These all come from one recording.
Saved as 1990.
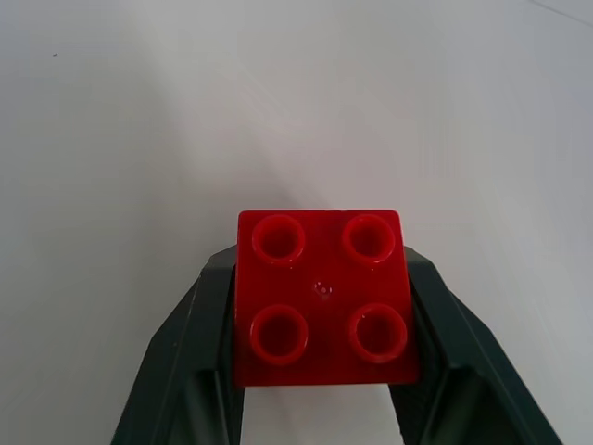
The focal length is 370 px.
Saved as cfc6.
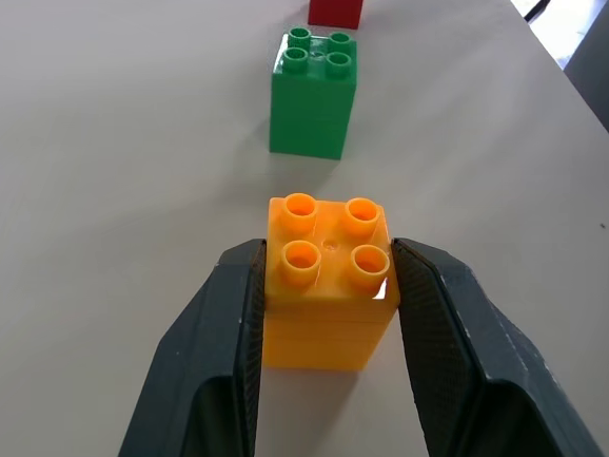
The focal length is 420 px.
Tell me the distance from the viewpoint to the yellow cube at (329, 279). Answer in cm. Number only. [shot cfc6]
9.4

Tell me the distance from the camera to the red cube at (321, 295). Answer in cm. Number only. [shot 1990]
6.8

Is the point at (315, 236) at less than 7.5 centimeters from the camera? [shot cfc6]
No.

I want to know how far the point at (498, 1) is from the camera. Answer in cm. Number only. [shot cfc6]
28.3

